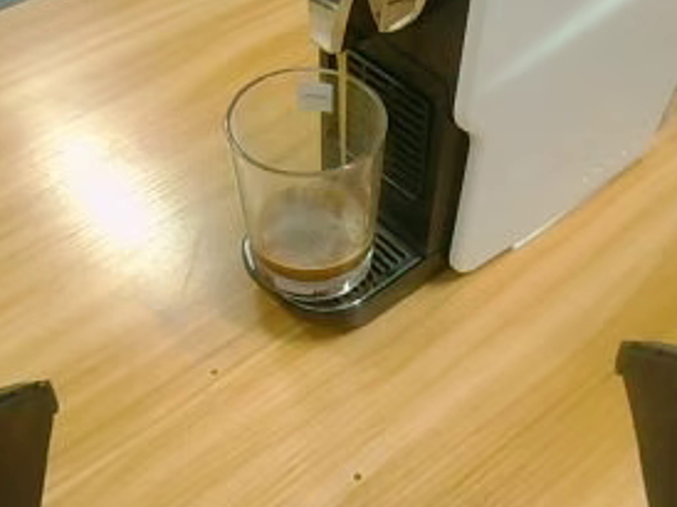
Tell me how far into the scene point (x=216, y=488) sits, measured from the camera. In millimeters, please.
About 334 mm.
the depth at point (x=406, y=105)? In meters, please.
About 0.361 m.
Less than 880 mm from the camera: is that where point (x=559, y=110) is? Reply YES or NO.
YES.
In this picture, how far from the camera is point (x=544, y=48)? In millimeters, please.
About 348 mm.
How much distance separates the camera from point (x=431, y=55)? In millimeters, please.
About 334 mm.
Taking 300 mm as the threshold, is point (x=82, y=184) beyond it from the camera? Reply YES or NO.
YES.
